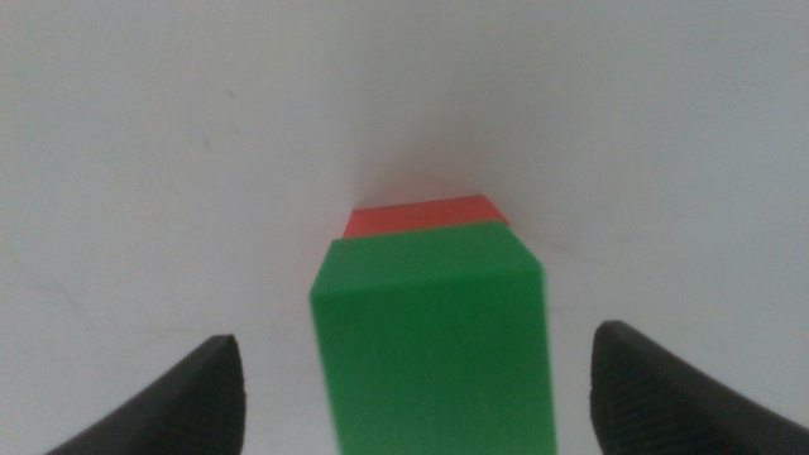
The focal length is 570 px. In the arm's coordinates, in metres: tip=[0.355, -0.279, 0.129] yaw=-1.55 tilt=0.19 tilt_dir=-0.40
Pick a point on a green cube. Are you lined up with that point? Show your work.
Green cube: pixel (435, 341)
Spot straight below the gripper: (420, 368)
Gap right in the image: about 0.003 m
Gap up in the image: about 0.006 m
Image right, in the arm's axes = (cos(yaw), sin(yaw)) = (cos(-1.55), sin(-1.55)) = (0.021, -1.000)
Image up, in the arm's axes = (-sin(yaw), cos(yaw)) = (1.000, 0.021)
Move = gap right * image right + gap up * image up = 0.003 * (0.021, -1.000) + 0.006 * (1.000, 0.021) = (0.006, -0.003) m
New position = tip + move = (0.355, -0.279) + (0.006, -0.003) = (0.361, -0.282) m
Distance to move = sqrt(0.006^2 + (-0.003)^2) = 0.007 m
Lined up (within 0.02 m)? 0.007 < 0.02, so yes
